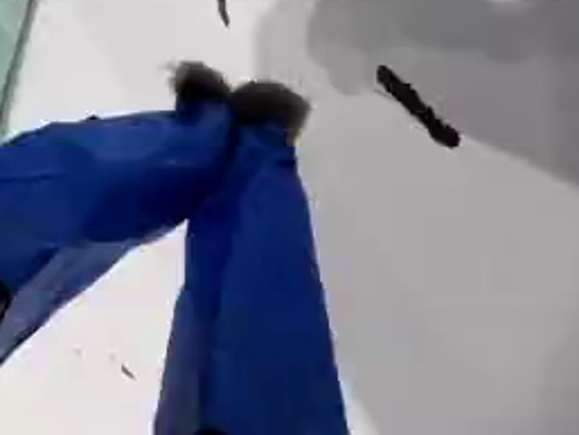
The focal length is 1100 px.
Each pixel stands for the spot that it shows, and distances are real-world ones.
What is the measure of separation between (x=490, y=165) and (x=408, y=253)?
0.02m

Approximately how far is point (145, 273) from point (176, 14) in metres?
0.06

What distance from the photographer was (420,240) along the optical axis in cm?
17.2

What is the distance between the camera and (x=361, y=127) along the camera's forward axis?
0.570 ft

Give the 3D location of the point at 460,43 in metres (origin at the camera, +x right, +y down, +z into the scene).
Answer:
(0.024, -0.024, 0.157)

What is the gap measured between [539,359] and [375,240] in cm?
3.2

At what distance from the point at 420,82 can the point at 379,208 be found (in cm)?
2.2

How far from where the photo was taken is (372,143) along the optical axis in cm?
17.3

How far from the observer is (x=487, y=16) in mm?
153

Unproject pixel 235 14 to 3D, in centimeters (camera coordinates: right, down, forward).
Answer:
(-0.9, -3.5, 18.8)

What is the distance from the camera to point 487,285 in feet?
0.54

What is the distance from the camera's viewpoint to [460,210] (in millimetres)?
165

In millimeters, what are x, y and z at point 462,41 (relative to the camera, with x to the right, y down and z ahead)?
(24, -25, 157)

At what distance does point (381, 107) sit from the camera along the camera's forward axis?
0.17 meters

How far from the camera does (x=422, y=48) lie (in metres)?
0.16

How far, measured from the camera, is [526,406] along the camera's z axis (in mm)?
167
